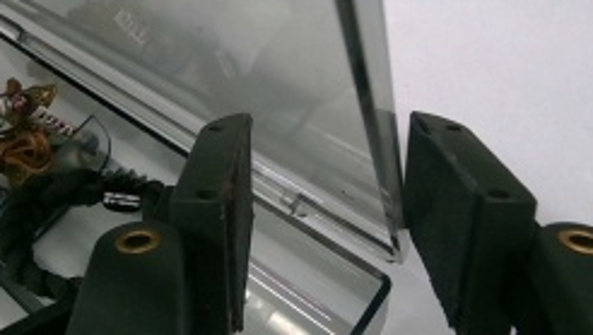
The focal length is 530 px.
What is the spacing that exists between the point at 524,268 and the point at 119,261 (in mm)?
51

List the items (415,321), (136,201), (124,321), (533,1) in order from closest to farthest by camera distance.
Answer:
1. (124,321)
2. (415,321)
3. (136,201)
4. (533,1)

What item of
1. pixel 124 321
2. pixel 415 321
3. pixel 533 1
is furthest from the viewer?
pixel 533 1

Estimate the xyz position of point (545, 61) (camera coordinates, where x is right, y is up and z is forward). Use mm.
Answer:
(96, 41, 201)

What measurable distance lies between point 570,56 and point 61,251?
20.3cm

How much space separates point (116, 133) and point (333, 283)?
10.1 cm

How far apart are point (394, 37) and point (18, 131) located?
14.9 centimetres

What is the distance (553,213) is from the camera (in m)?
0.172

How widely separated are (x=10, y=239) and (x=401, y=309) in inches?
4.90

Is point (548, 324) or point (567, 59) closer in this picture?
point (548, 324)

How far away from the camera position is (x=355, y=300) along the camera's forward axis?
166 millimetres

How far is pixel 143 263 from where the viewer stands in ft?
0.209

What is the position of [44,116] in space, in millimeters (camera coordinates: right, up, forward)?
(-91, 18, 187)

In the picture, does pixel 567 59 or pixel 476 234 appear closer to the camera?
pixel 476 234

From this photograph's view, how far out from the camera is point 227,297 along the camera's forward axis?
7.3cm

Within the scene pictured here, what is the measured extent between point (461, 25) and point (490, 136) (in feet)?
0.181

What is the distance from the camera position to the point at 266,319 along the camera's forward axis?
0.165 meters

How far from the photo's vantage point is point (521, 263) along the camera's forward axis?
0.223ft

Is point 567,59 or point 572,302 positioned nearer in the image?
point 572,302

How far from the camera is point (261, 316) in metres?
0.166

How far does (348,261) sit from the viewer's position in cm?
17.1

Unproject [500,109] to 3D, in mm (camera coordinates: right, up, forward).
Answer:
(75, 22, 194)

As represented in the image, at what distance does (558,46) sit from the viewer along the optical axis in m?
0.204
